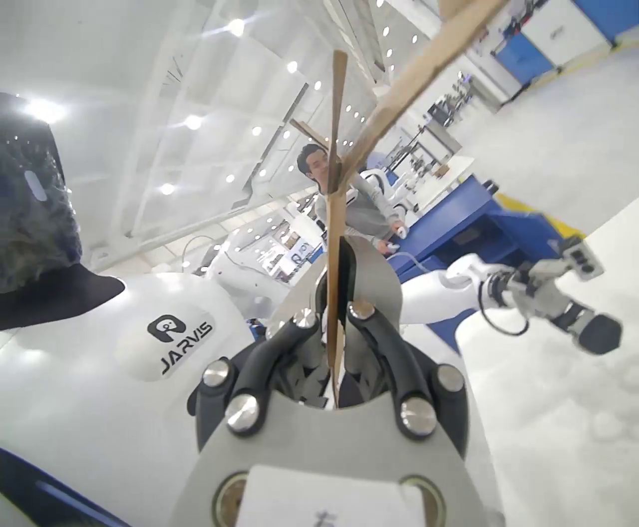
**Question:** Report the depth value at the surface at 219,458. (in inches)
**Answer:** about 1.9 inches

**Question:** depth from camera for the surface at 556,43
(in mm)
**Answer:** about 3502 millimeters

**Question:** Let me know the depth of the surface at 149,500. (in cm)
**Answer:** about 17.6 centimeters

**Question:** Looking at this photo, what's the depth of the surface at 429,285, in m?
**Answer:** about 0.502 meters

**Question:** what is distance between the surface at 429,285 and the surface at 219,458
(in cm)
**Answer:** about 51.3 centimeters

